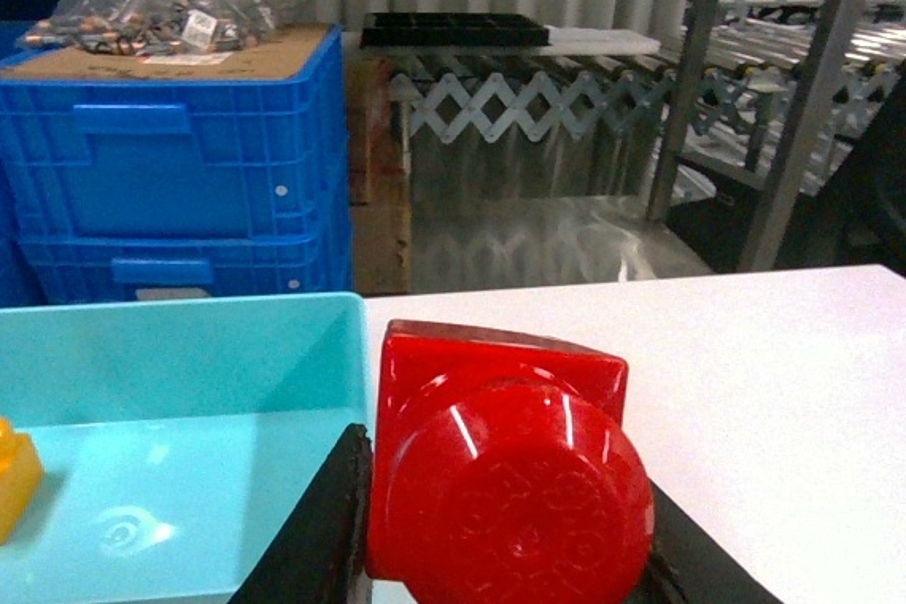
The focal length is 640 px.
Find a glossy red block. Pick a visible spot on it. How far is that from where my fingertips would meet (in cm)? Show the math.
Where the fingertips would meet: pixel (463, 466), depth ≈ 10.1 cm
Glossy red block: pixel (512, 499), depth ≈ 6.4 cm
Forward = object depth − fingertip depth = 6.4 − 10.1 = -3.7 cm
Right of the fingertips ≈ 0.2 cm
Down from the fingertips ≈ -0.5 cm
Total distance = √(forward² + right² + down²) = √((-3.7)² + 0.2² + (-0.5)²) = 3.7 cm
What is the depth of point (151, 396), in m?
0.478
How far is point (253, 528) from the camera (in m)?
0.404
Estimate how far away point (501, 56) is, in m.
1.586
